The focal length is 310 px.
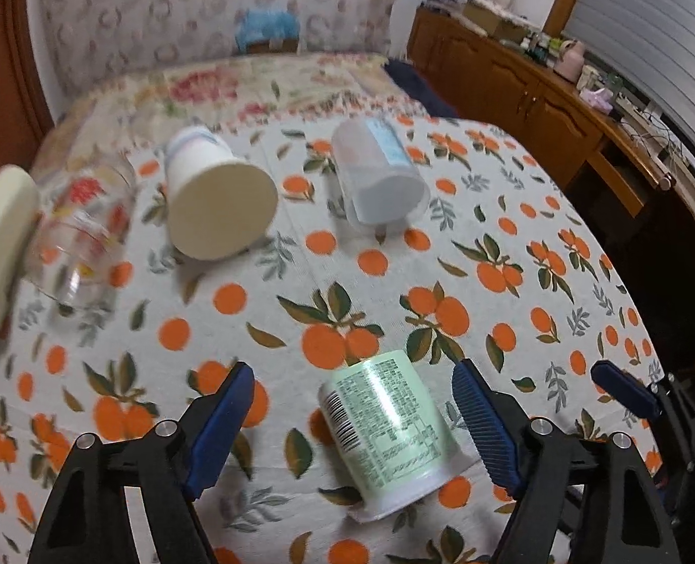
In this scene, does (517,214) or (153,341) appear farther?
(517,214)

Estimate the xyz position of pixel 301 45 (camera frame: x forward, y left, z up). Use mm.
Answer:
(1513, 300, 1480)

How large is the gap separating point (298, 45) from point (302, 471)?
2.087 m

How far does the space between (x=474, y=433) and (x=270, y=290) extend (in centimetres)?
14.1

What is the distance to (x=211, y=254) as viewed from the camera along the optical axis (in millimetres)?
184

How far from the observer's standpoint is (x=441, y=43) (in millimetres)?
1443

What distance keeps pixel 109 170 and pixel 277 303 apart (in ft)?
0.517

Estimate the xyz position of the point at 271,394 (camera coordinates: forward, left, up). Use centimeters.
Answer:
(15.6, 4.1, -6.0)

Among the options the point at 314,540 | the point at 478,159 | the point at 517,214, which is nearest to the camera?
the point at 314,540

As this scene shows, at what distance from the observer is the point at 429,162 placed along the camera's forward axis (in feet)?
0.927

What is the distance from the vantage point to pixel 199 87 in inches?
32.71

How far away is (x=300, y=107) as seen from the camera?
31.47 inches

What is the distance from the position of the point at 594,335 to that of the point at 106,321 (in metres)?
0.381

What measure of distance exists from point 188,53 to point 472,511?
2.183 meters

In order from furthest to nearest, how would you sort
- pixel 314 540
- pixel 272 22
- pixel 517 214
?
pixel 272 22 > pixel 517 214 > pixel 314 540

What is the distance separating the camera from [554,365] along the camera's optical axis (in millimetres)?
187

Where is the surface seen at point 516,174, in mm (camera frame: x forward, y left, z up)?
(307, -196, 125)

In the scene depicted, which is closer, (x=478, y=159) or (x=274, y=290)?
(x=274, y=290)

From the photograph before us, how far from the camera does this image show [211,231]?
172mm

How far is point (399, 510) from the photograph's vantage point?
13.0 cm

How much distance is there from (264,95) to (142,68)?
1294mm

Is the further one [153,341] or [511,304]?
[511,304]

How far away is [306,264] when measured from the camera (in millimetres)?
201
